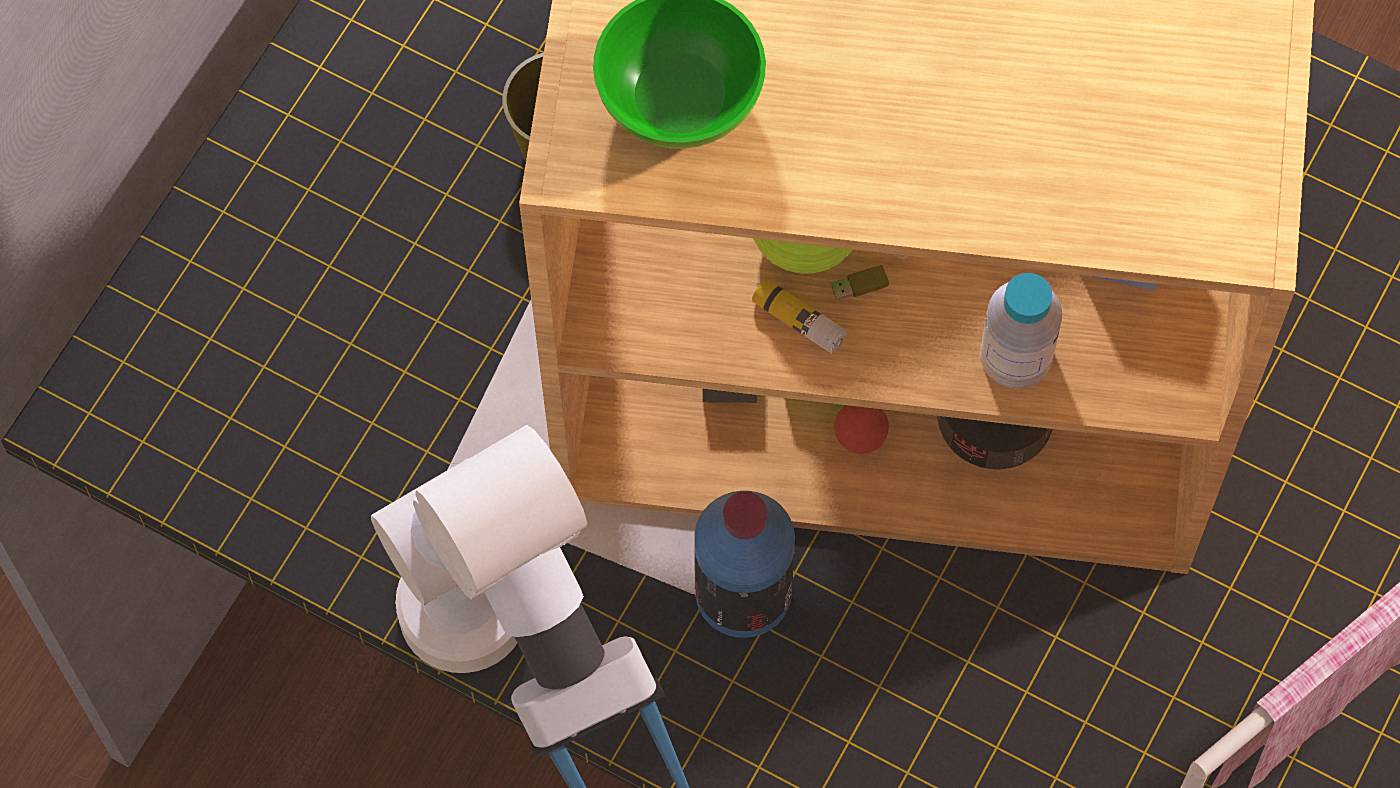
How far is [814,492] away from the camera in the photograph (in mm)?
2497

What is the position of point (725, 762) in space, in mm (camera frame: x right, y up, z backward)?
(18, -262, -2433)

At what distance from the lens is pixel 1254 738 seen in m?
2.210

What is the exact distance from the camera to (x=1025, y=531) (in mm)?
2484

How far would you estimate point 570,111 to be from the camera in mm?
2069

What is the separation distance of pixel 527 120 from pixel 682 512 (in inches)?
13.04

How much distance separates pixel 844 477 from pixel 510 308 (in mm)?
286

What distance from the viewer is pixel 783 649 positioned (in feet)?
8.088

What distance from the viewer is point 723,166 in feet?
6.741

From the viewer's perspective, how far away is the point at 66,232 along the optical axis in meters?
2.611

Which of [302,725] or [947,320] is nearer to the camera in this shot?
[947,320]

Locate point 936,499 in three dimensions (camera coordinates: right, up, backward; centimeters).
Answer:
(17.2, -7.7, -249.4)

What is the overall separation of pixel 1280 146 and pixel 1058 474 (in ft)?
1.631

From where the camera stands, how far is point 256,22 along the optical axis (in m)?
2.770

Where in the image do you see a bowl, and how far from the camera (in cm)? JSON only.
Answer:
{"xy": [679, 70], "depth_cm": 207.5}

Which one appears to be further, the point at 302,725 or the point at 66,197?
the point at 302,725

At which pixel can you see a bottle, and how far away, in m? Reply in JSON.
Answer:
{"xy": [1021, 331], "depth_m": 2.192}

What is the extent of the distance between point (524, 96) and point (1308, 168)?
1.965 feet
